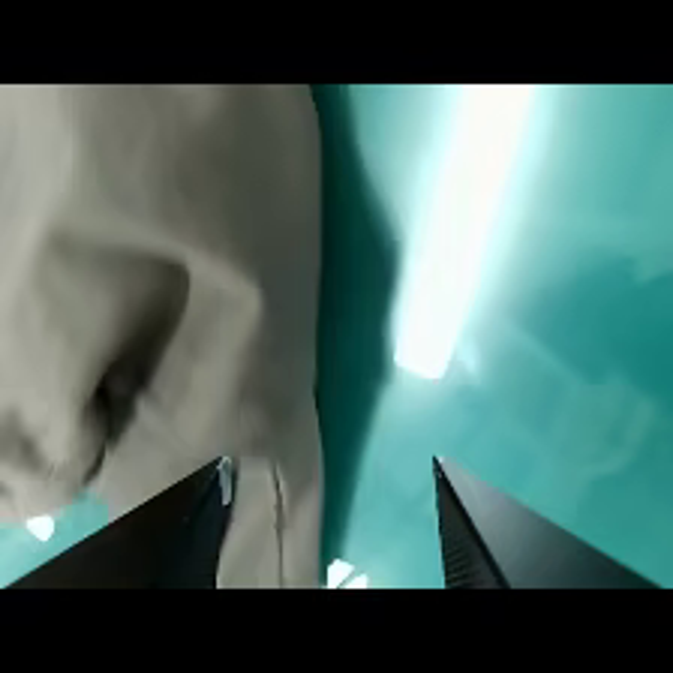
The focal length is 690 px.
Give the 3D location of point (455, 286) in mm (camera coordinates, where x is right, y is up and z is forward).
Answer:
(52, 28, 221)

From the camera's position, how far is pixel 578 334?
0.668ft

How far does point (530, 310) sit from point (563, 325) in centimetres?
1.1

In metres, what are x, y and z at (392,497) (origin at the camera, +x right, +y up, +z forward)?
(0.037, -0.046, 0.258)

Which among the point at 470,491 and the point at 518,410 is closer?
the point at 470,491

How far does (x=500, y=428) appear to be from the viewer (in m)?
0.225

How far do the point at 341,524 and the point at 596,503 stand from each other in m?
0.101

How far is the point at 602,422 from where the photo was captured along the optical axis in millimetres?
208

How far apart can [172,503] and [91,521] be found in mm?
233

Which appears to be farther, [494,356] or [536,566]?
[494,356]

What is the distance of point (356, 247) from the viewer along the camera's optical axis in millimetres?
237

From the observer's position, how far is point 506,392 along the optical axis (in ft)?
0.729

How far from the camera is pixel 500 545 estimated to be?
0.119 metres

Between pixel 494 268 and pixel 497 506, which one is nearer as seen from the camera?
pixel 497 506

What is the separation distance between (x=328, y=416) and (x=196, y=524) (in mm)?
132

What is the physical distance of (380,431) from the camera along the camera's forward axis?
0.836 ft

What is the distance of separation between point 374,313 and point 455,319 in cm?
3.0

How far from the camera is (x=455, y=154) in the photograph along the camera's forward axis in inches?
8.23

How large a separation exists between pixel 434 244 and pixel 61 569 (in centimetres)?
15.6

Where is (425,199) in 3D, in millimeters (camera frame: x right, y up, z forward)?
(42, 55, 218)

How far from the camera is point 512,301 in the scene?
0.696 feet
